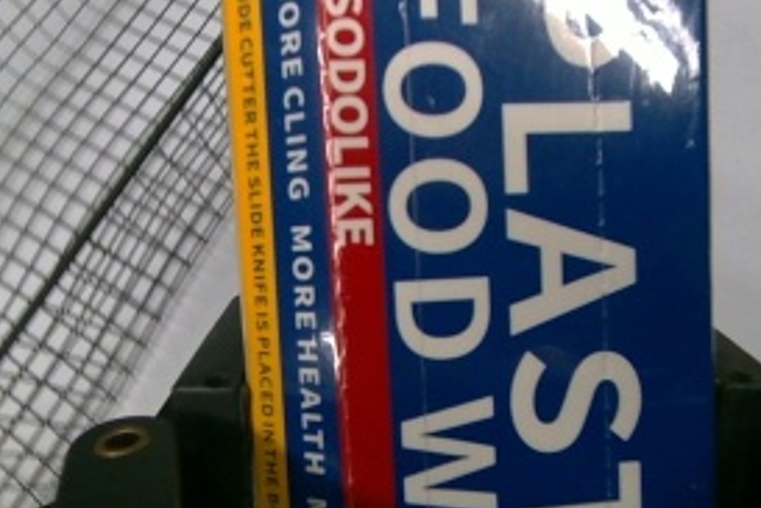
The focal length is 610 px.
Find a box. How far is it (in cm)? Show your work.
Location: (503, 269)
Edge pixels: (242, 285), (708, 278)
Span in the image = √((708 − 242)² + (285 − 278)²) = 466 px
Physical span ≈ 5.3 cm
Distance = focal length × physical span ÷ span in the image = 610 × 5.3 ÷ 466 = 6.9 cm
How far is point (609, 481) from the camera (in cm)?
7.1
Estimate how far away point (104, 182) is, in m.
0.297
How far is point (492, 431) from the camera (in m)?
0.070
